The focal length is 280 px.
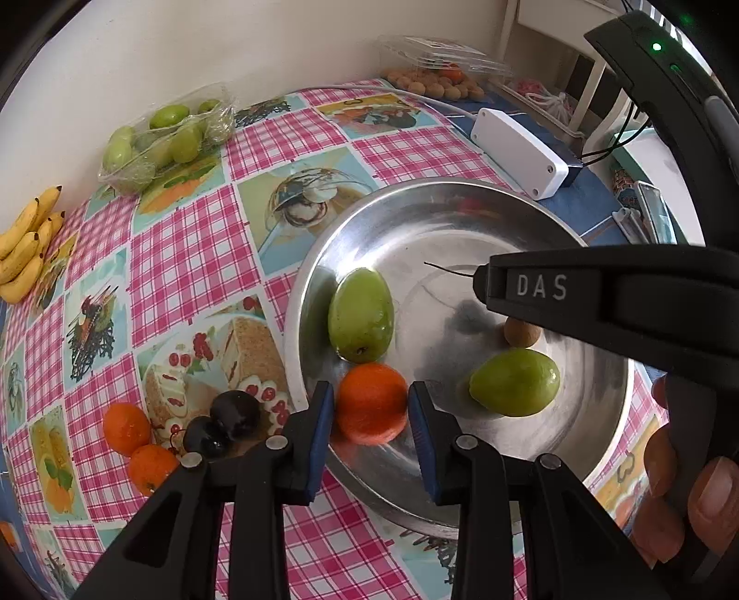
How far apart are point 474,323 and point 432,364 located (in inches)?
1.67

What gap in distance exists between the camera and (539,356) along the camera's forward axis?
14.0 cm

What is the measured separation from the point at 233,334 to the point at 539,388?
7.51 inches

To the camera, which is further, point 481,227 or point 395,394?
point 481,227

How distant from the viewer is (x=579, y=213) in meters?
0.236

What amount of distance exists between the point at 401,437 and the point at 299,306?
0.093 metres

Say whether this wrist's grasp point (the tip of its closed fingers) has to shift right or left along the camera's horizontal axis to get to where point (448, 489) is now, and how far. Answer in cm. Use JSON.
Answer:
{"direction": "right", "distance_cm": 2.1}

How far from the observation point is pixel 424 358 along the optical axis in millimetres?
173

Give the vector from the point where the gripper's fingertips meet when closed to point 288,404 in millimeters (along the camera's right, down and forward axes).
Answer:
(-48, 18, 30)

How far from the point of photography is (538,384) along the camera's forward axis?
13.0 centimetres

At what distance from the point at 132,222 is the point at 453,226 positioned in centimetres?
32.4

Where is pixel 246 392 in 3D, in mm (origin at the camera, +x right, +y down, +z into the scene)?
(-76, 47, 162)

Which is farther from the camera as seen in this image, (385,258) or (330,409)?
(385,258)

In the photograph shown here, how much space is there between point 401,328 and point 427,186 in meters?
0.105

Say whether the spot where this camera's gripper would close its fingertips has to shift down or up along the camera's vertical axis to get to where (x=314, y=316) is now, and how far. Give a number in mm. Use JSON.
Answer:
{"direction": "up", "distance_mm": 35}

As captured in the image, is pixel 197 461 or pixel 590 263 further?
pixel 197 461

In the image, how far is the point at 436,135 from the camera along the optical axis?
0.882 feet

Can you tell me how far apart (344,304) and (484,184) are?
0.484 feet

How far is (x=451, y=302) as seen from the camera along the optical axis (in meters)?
0.189

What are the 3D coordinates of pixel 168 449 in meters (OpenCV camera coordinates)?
(-0.136, 0.090, 0.142)

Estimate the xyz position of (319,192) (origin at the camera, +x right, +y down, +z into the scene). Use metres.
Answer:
(-0.042, -0.107, 0.225)

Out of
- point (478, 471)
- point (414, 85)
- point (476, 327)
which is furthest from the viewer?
point (414, 85)

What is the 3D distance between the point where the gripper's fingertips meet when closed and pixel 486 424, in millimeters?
84

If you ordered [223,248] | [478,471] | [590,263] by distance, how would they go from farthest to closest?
[223,248]
[478,471]
[590,263]

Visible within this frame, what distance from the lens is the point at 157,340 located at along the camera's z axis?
0.171 metres

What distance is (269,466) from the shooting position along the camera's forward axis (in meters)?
0.065

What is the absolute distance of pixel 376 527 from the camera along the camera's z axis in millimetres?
131
